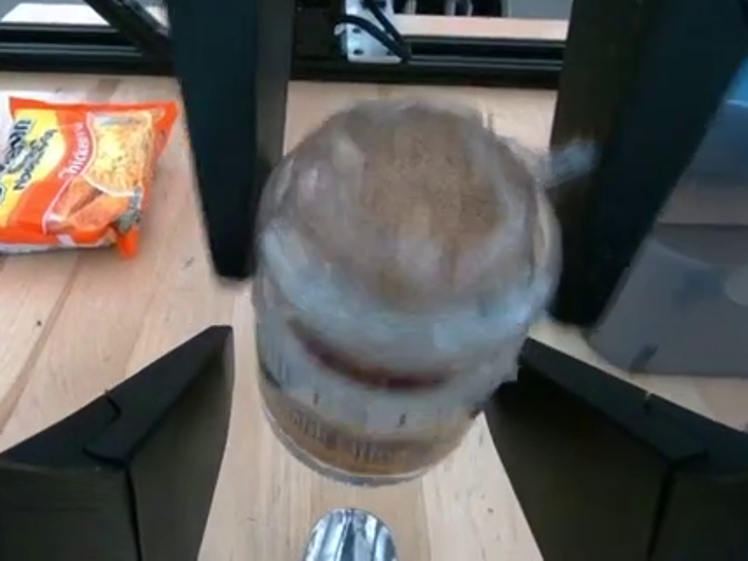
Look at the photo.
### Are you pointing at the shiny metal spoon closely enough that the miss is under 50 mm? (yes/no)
no

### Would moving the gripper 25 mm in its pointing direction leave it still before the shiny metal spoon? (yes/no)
yes

